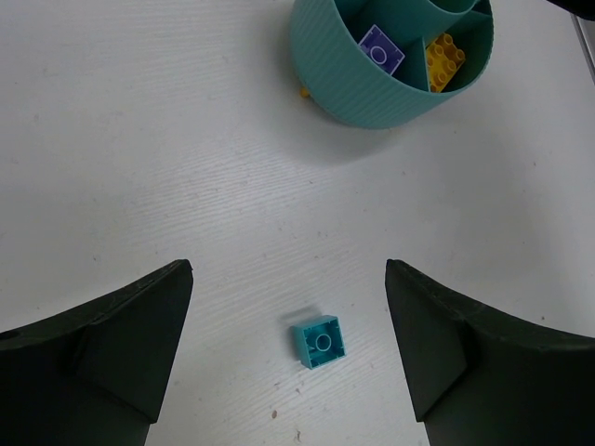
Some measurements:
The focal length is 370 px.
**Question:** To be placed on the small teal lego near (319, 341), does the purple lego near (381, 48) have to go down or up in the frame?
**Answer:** Down.

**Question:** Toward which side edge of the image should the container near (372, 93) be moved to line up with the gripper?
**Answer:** Left.

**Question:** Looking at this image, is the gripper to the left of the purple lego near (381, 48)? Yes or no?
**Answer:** Yes.

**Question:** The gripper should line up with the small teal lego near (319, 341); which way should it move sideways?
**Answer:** Right.

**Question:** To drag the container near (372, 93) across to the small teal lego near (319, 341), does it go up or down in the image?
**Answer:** Down.

